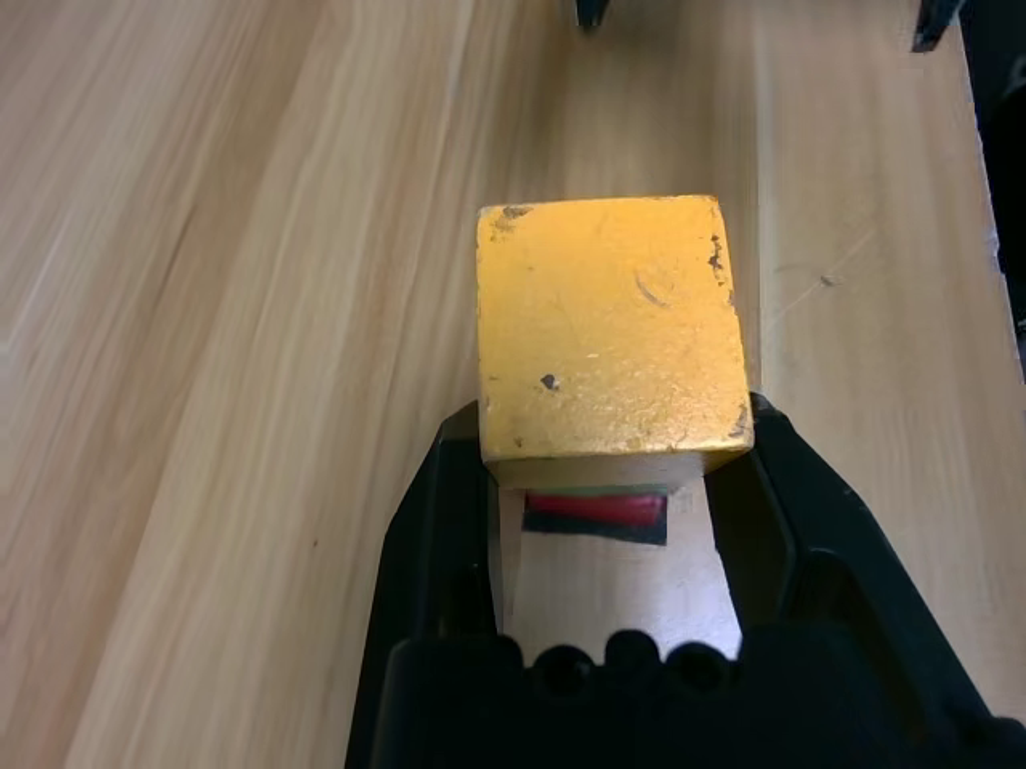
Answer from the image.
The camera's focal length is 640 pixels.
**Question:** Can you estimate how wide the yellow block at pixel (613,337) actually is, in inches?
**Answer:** It's about 1.6 inches across.

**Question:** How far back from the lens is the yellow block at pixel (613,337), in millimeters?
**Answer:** 98 millimeters or so.

